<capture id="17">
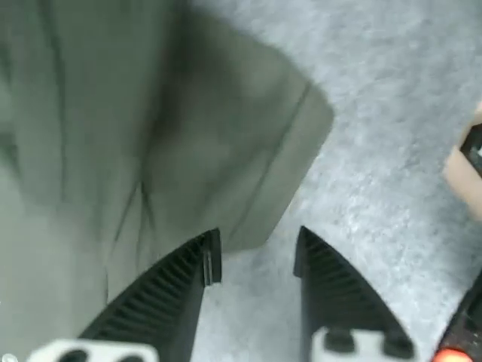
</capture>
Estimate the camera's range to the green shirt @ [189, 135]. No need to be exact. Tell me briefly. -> Maybe 0.16 meters.
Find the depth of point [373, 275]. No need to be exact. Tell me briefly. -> Estimated at 0.20 meters.
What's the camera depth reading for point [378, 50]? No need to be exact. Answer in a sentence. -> That's 0.15 meters.
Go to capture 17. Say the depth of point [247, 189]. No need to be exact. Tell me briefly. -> 0.18 meters, roughly.
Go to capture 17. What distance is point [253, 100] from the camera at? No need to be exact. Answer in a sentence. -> Its depth is about 0.16 meters.
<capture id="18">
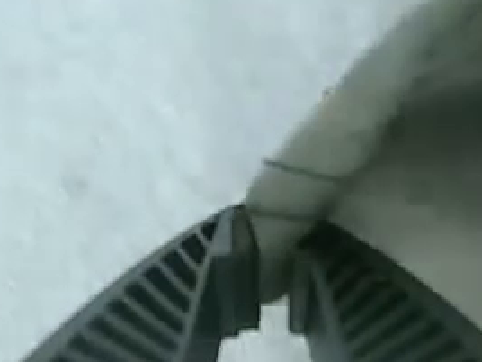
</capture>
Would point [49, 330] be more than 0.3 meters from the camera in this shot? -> Yes.
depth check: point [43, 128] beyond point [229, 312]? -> Yes.
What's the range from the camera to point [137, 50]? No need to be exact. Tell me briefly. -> Close to 0.36 meters.
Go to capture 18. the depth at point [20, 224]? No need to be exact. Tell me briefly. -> 0.37 meters.
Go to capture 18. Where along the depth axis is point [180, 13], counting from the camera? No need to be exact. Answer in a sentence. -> The depth is 0.35 meters.
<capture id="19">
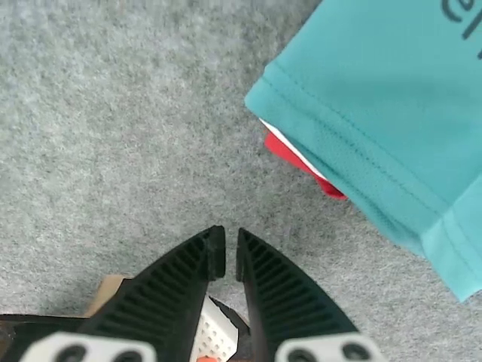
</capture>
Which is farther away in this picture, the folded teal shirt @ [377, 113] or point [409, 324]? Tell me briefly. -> Point [409, 324], by depth.
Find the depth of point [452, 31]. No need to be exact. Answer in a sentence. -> I'd estimate 0.11 meters.
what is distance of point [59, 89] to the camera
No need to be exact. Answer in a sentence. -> It's 0.19 meters away.
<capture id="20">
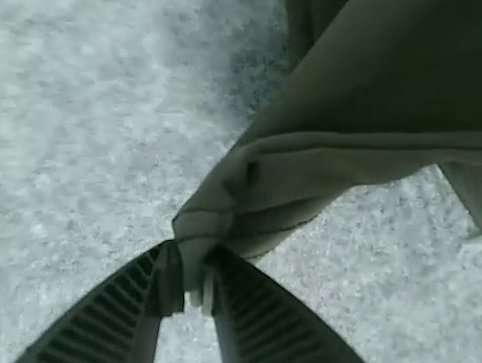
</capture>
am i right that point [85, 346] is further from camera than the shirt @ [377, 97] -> No.
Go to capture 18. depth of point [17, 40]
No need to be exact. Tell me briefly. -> Estimated at 0.38 meters.
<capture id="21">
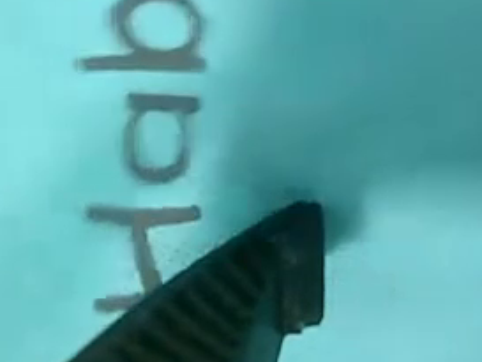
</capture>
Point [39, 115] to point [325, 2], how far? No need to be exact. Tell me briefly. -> 0.05 meters or so.
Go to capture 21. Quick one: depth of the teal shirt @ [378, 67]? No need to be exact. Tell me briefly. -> About 0.11 meters.
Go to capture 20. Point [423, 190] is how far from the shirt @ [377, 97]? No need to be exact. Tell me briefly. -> ~0.04 meters
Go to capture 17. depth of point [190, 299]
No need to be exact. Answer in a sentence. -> Its depth is about 0.10 meters.
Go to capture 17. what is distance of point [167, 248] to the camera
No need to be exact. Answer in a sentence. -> That's 0.19 meters.
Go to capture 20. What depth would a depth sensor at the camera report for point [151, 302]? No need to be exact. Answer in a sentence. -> The depth is 0.11 meters.
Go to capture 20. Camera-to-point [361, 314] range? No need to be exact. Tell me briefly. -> About 0.18 meters from the camera.
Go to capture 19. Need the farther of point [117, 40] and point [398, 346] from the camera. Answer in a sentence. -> Point [398, 346] sits farther back.
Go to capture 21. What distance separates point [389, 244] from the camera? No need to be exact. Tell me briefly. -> 0.12 meters or so.
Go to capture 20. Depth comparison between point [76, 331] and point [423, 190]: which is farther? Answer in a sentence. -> Point [423, 190] lies farther out.
